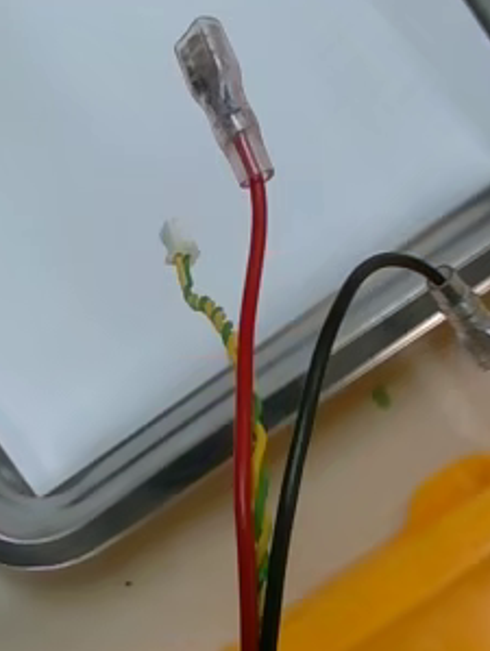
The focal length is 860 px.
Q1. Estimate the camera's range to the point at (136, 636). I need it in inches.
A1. 11.7in

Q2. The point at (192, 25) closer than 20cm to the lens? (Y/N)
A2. N

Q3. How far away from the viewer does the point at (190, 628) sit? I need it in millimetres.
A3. 298mm

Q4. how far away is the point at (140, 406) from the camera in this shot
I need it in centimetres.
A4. 29.3cm

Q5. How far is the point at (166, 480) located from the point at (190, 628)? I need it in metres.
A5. 0.068m

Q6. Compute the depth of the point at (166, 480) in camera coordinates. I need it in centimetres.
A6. 26.5cm

